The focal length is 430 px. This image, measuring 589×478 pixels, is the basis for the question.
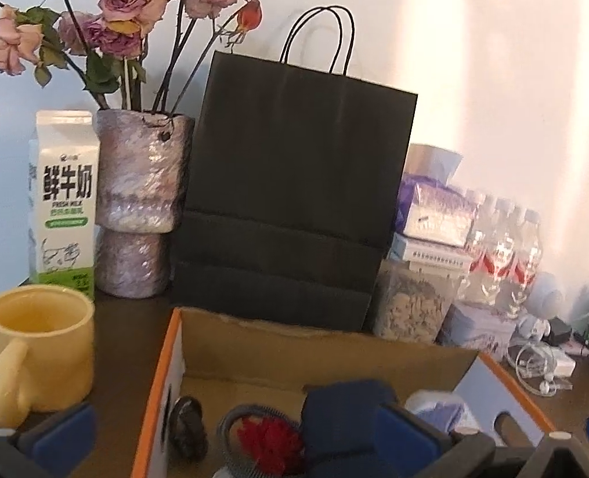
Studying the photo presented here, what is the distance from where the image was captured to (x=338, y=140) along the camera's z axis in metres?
0.515

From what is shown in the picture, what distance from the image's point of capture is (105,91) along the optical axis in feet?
1.508

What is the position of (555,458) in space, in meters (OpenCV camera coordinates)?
(0.063, 0.047, 0.078)

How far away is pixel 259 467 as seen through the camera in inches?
10.47

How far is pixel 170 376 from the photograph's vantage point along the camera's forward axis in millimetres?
301

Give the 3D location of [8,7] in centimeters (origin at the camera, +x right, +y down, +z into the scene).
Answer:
(-28.1, -25.8, 33.2)

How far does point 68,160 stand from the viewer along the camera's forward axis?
0.429m

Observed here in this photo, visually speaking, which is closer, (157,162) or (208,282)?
(157,162)

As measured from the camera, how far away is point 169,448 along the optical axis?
0.921 feet

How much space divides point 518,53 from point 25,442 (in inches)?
31.19

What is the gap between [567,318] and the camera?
2.488 ft

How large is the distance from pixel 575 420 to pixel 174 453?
517 mm

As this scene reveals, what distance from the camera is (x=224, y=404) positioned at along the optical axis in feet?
1.205

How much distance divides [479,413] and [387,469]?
0.672 ft

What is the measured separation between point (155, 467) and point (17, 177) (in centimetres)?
56.7

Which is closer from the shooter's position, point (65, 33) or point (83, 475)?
point (83, 475)

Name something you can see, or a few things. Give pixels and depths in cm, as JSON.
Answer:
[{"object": "yellow mug", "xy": [42, 354], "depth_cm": 27.5}, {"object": "red tuft", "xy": [268, 446], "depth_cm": 27.8}, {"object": "navy case", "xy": [340, 435], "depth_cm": 27.5}, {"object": "milk carton", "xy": [65, 203], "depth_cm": 44.0}, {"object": "black hair clip", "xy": [190, 429], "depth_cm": 29.0}, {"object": "black paper bag", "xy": [285, 203], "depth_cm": 52.8}]
